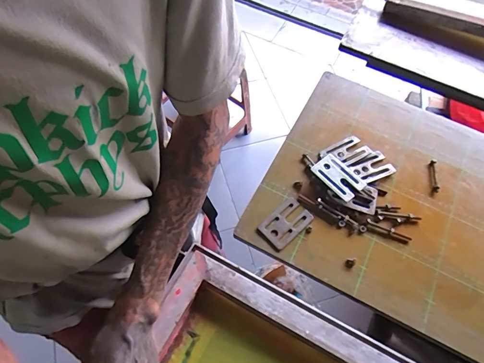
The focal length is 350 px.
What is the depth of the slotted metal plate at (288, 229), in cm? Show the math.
Edges: (269, 243), (305, 209)
True size ≈ 7.9 cm
Apparent size = √((305 − 269)² + (243 − 209)²) = 50 px
Depth = focal length × true size / apparent size = 350 × 7.9 / 50 = 55.3 cm
